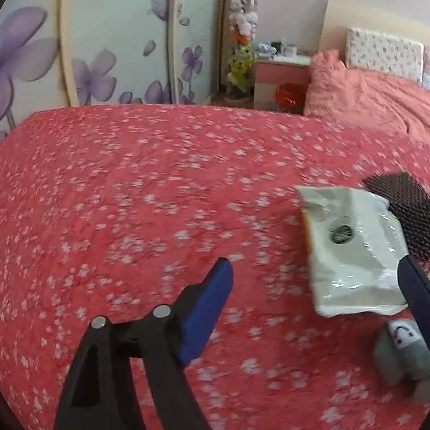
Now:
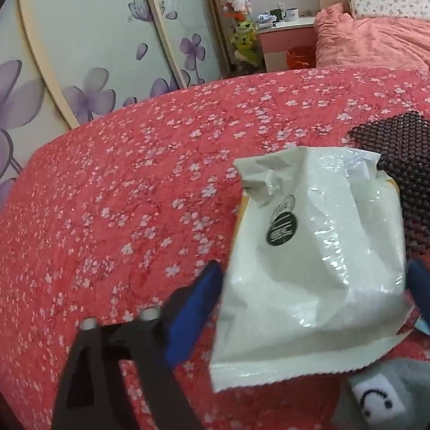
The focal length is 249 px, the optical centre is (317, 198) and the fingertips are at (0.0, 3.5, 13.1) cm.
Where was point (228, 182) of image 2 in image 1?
[279, 199]
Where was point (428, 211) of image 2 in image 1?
[415, 237]
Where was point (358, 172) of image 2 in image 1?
[380, 209]
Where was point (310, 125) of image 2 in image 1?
[335, 169]
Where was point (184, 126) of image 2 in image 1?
[227, 143]
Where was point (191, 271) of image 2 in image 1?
[255, 259]
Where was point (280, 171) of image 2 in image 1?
[331, 200]
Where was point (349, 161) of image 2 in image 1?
[374, 201]
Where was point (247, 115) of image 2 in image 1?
[285, 149]
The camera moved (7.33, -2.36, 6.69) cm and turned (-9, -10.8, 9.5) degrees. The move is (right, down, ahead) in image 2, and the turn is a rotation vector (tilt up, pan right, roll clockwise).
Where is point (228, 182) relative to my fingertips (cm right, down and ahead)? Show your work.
Match in image 1: (279, 199)
Lens distortion: small
Corrected for the turn = (279, 199) rotated by (9, 10.8, -9.5) degrees = (323, 162)
Shift in x = 323 − 228 = 95 px
Pixels from centre = 323 − 317 = 6 px
Depth = (focal length × move right − pixels from centre × move ahead) ÷ shift = (249 × 7.33 − 6 × 6.69) ÷ 95 = (1825.17 − 40.14) ÷ 95 = 1785.03 ÷ 95 = 18.8 cm
Right of the camera ≈ -7.0 cm
Down from the camera ≈ -1.3 cm
Offset = (right, down, depth) − fingertips = (-7.0, -1.3, 18.8) − (0.0, 3.5, 13.1) = (-7.0, -4.8, 5.7) cm
Between the fingers? no
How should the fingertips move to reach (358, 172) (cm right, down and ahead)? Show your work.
Match in image 1: (380, 209)
Lens distortion: small
Corrected for the turn = (380, 209) rotated by (9, 10.8, -9.5) degrees = (431, 154)
Shift in x = 431 − 358 = 73 px
Pixels from centre = 431 − 317 = 114 px
Depth = (focal length × move right − pixels from centre × move ahead) ÷ shift = (249 × 7.33 − 114 × 6.69) ÷ 73 = (1825.17 − 762.66) ÷ 73 = 1062.51 ÷ 73 = 14.6 cm
Right of the camera = (x − centre x) × depth ÷ focal length = (358 − 317) × 14.6 ÷ 249 = 2.4 cm
Down from the camera = (y − centre y) × depth ÷ focal length = (172 − 198) × 14.6 ÷ 249 = -1.5 cm
Offset = (right, down, depth) − fingertips = (2.4, -1.5, 14.6) − (0.0, 3.5, 13.1) = (2.4, -5.0, 1.5) cm
Between the fingers? no
